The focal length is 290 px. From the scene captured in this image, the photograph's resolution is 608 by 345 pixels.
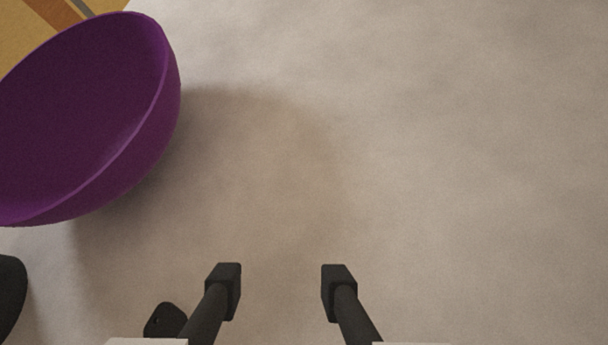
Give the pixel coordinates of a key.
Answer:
[165, 322]

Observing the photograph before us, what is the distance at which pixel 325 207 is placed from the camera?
197 mm

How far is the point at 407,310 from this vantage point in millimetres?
163

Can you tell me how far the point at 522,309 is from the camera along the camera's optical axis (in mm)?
153

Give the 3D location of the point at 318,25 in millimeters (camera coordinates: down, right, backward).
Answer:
(-139, 13, -276)

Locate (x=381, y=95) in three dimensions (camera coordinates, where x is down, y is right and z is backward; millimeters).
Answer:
(-59, 58, -227)

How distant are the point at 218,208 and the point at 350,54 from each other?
0.17m

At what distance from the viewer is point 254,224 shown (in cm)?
20.3

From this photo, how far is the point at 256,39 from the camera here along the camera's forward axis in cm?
28.8

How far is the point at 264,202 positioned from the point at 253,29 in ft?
0.63

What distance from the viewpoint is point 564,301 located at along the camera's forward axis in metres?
0.15

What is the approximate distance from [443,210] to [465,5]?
0.582 feet

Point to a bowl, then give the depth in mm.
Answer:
(69, 124), 274 mm

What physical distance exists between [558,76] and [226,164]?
237mm

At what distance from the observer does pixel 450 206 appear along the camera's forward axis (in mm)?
181

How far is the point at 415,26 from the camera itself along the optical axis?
0.815ft

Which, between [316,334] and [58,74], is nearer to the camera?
[316,334]
